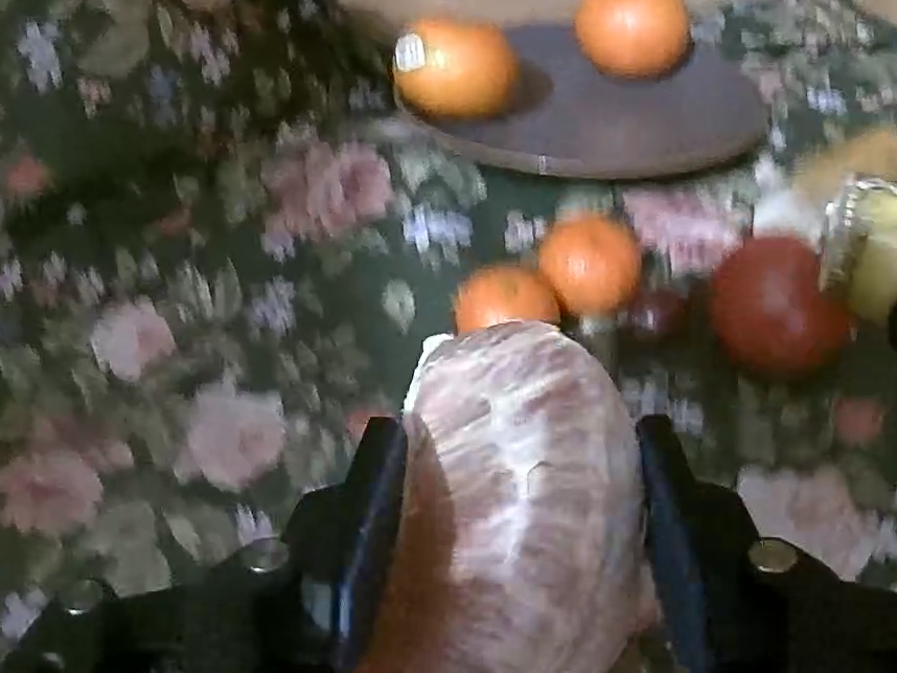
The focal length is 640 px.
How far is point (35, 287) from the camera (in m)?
0.225
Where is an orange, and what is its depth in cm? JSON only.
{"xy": [587, 259], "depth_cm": 21.8}
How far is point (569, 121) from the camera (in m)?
0.325
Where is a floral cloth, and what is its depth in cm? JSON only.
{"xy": [152, 329], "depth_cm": 22.0}
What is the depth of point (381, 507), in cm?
9.1
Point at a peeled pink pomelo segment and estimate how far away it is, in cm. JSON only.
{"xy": [506, 618], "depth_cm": 8.7}
